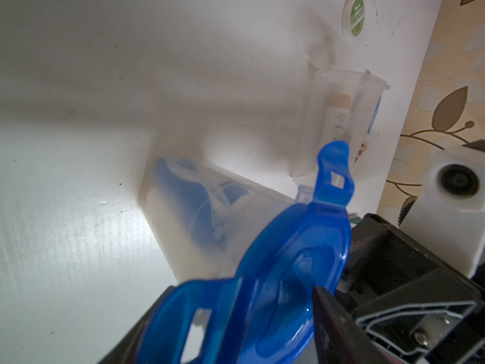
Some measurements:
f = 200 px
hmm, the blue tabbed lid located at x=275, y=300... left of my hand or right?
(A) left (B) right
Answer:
B
